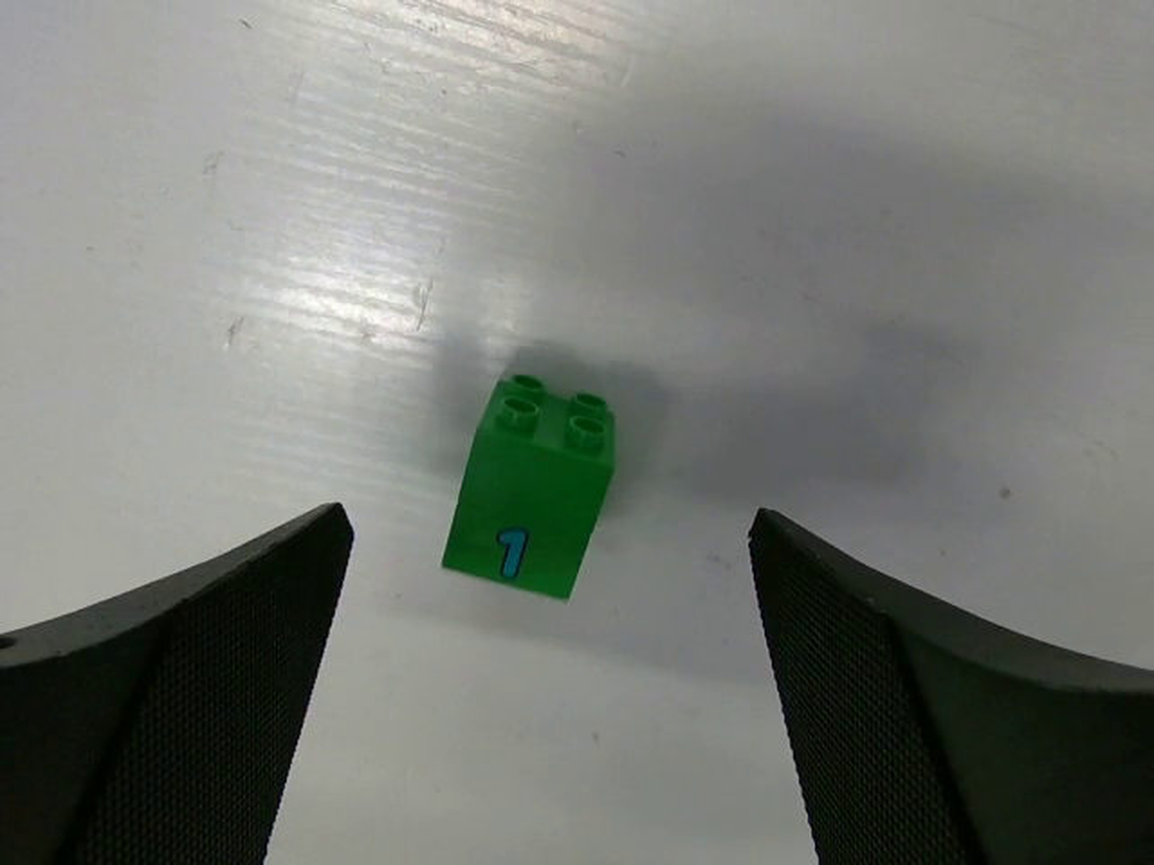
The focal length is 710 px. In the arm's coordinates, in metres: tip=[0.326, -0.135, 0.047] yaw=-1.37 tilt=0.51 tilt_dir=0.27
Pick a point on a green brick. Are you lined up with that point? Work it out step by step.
Green brick: at (532, 487)
Spot straight below the gripper: (549, 506)
Gap right in the picture ~ -0.003 m
Gap up in the picture ~ 0.005 m
Picture right, in the arm's axes = (cos(yaw), sin(yaw)) = (cos(-1.37), sin(-1.37)) = (0.199, -0.980)
Picture up, in the arm's axes = (-sin(yaw), cos(yaw)) = (0.980, 0.199)
Move = gap right * picture right + gap up * picture up = -0.003 * (0.199, -0.980) + 0.005 * (0.980, 0.199) = (0.004, 0.004) m
Target = tip + move = (0.326, -0.135) + (0.004, 0.004) = (0.330, -0.131) m
Distance to move = sqrt(0.004**2 + 0.004**2) = 0.006 m
Lined up (within 0.02 m)? 0.006 < 0.02, so yes
